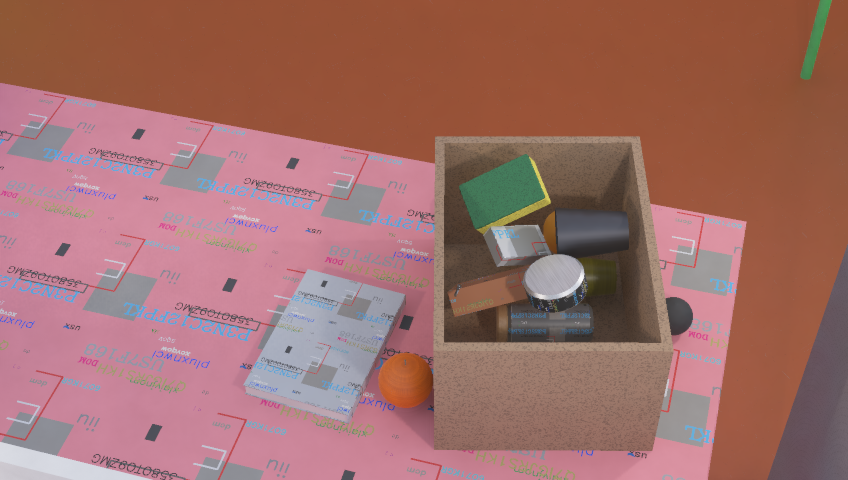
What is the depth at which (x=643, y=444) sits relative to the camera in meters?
1.719

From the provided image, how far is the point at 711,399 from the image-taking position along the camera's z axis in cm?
178.8

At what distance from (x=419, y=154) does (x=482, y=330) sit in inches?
53.86

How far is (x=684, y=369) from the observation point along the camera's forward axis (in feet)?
5.990

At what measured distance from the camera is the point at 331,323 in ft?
6.118

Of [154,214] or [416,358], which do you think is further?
[154,214]

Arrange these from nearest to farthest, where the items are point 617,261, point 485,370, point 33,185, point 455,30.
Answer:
point 485,370 → point 617,261 → point 33,185 → point 455,30

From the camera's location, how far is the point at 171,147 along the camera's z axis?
2166 mm

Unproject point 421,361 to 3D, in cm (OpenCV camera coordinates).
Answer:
(-0.4, 17.0, 175.9)

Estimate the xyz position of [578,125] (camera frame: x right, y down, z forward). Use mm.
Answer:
(401, -297, 3264)

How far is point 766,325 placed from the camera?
9.179 feet

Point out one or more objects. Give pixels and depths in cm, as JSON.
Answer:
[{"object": "box", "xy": [516, 244], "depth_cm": 178.4}, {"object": "can", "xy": [555, 283], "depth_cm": 170.8}]

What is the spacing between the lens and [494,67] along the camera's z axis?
11.256ft

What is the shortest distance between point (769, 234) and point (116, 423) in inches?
69.65

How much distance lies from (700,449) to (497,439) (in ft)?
0.923

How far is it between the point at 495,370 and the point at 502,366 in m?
0.012

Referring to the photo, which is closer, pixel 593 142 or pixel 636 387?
pixel 636 387

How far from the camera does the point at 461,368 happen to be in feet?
5.251
